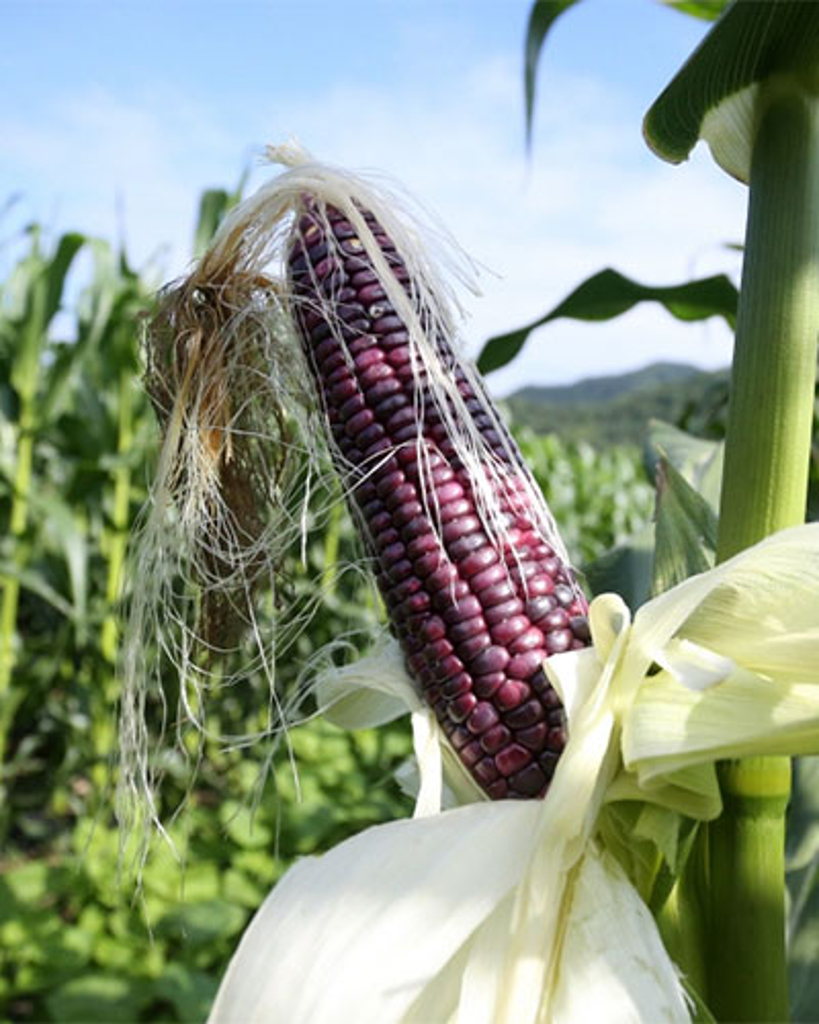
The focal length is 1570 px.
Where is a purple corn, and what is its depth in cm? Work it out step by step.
Location: (437, 517)
Edges: (310, 201), (543, 791)
Apparent size = √((543 − 310)² + (791 − 201)²) = 634 px
True size ≈ 16.5 cm
Depth = focal length × true size / apparent size = 1570 × 16.5 / 634 = 40.9 cm
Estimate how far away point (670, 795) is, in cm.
38.7
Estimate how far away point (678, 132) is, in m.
0.394
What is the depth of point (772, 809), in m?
0.393
